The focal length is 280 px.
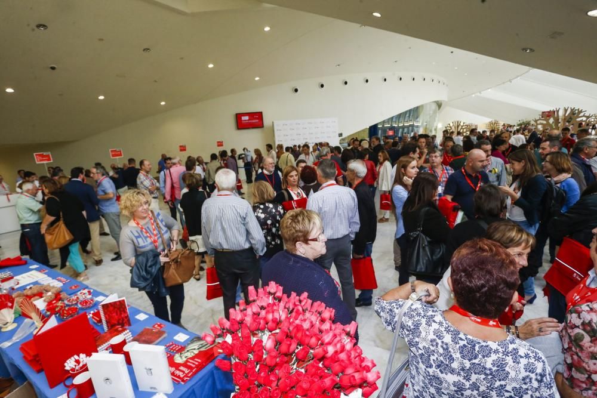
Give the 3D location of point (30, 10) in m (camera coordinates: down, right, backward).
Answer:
(-3.03, -4.31, -4.54)

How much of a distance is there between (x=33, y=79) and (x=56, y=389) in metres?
8.30

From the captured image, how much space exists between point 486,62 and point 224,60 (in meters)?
14.2

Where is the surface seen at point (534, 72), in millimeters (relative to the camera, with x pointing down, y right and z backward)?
(-10145, 18926, -22688)

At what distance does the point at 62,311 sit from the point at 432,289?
2.26 metres

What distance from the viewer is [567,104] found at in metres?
22.3

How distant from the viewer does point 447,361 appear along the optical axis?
906mm

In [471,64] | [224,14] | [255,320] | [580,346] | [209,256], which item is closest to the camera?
[255,320]

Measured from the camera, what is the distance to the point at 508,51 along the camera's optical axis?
3.69 metres

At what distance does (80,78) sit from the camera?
7.14m

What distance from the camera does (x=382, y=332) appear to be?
258 centimetres

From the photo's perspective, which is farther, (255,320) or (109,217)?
(109,217)

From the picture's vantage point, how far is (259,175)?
14.1 ft

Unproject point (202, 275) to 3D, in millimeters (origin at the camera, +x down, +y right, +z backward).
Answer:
(1077, -1340, -3957)

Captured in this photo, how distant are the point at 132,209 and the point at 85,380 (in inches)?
48.3

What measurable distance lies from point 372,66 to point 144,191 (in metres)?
13.9

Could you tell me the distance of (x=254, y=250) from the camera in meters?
2.41

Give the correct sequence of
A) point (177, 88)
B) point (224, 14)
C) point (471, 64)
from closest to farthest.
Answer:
point (224, 14) → point (177, 88) → point (471, 64)

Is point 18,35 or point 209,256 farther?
point 18,35

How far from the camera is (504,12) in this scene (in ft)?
8.73

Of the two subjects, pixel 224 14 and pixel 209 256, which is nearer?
pixel 209 256

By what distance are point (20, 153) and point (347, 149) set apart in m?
15.7

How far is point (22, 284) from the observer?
2.41 metres
